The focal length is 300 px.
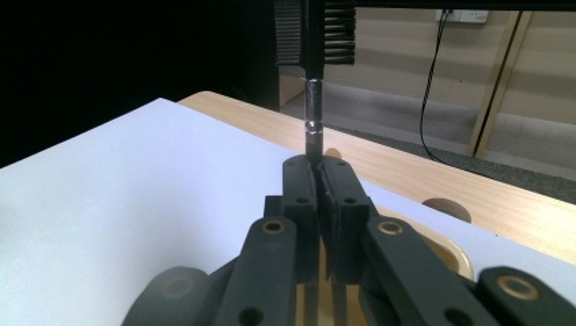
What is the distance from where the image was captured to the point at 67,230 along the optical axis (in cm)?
32.3

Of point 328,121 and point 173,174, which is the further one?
point 328,121

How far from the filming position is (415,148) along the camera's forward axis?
1.45 metres

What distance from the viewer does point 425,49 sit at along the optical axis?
121.5 centimetres

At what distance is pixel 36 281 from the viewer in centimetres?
27.3

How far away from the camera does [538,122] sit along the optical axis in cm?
115.8

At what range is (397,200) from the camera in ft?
1.00

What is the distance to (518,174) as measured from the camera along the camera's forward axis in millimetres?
1245

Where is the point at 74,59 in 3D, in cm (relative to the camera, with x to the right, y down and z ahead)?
(-60.8, -29.4, 83.3)

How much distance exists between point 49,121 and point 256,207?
84.2 centimetres

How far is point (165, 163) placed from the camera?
0.41 meters

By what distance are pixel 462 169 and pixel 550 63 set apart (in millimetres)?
495

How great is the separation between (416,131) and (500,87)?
469 millimetres

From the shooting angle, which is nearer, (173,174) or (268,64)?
(173,174)

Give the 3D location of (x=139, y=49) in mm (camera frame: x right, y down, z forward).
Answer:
(-480, -364, 948)

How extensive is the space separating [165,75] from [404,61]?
3.249 ft

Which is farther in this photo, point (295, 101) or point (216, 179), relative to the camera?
point (295, 101)

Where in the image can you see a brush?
(313, 82)
